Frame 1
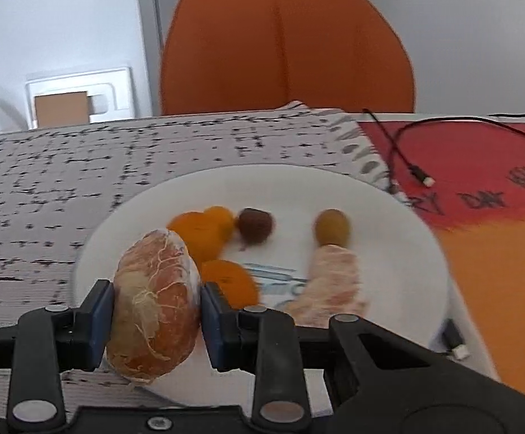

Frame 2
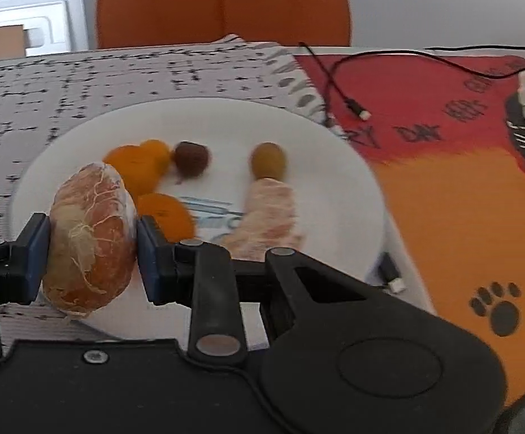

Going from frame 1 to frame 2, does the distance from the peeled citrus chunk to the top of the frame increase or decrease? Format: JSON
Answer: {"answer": "decrease"}
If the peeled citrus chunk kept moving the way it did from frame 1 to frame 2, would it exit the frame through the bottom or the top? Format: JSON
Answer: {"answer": "the top"}
